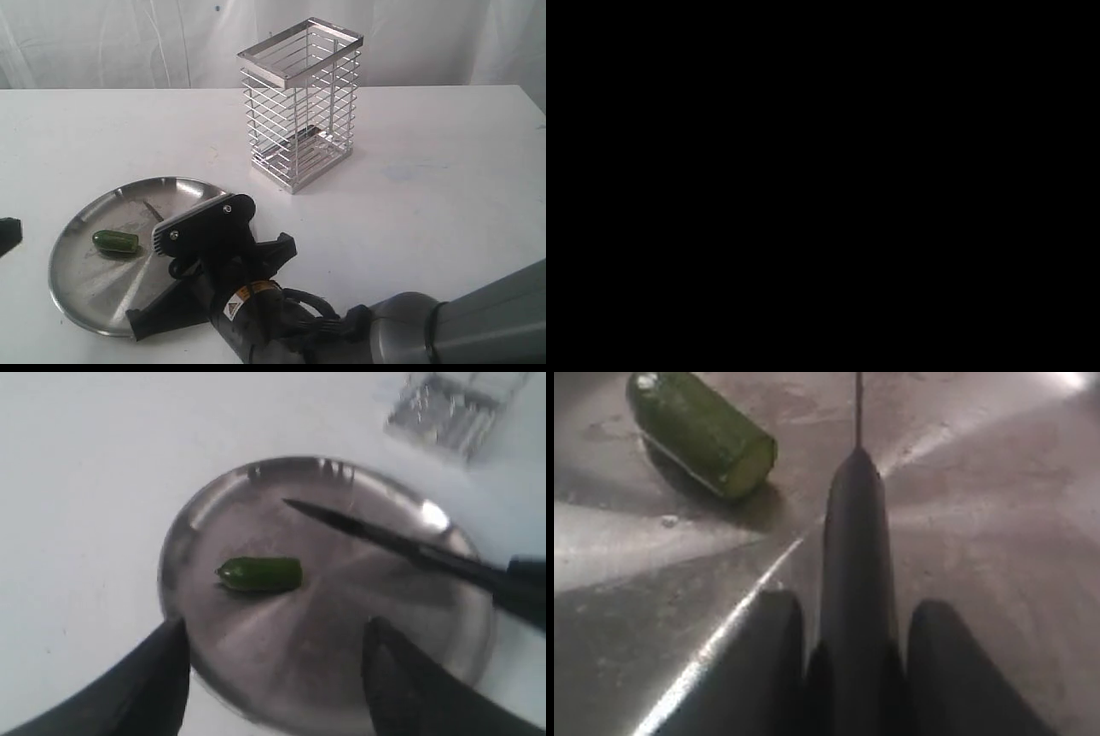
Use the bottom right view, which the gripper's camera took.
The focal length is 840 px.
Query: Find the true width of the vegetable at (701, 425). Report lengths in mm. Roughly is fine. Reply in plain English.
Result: Just about 25 millimeters.
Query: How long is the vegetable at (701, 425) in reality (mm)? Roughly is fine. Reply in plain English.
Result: About 56 millimeters.
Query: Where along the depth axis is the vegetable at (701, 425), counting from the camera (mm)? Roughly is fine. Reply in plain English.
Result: Approximately 255 millimeters.
